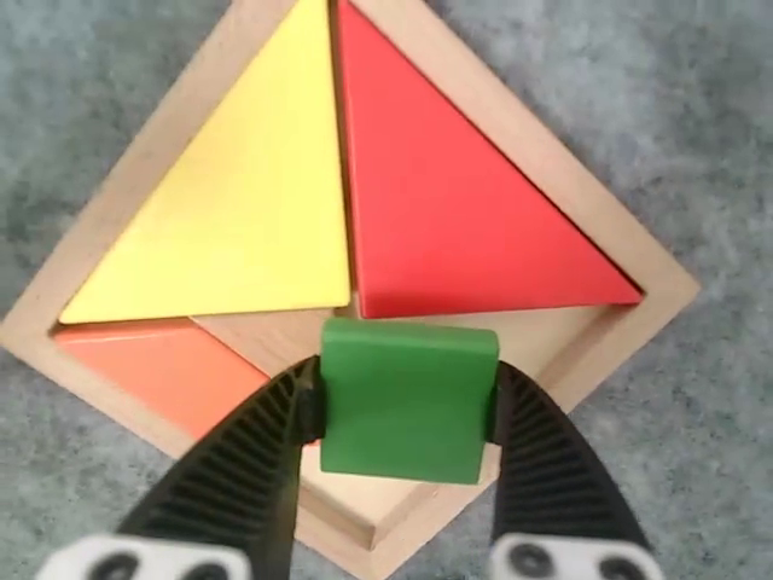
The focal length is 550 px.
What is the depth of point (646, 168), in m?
0.132
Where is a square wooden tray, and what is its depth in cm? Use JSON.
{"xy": [658, 296], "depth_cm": 13.4}
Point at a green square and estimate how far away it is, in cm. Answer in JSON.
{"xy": [410, 400], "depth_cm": 11.3}
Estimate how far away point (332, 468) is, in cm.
11.9
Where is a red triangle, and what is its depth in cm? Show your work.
Pixel: (447, 206)
Endpoints: (356, 286), (493, 146)
Apparent size = √((493 − 356)² + (286 − 146)²) = 196 px
Actual size ≈ 4.5 cm
Depth = focal length × actual size / apparent size = 550 × 4.5 / 196 = 12.6 cm
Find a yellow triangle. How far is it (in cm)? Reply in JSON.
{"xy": [231, 231], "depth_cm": 12.6}
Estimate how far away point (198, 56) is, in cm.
11.7
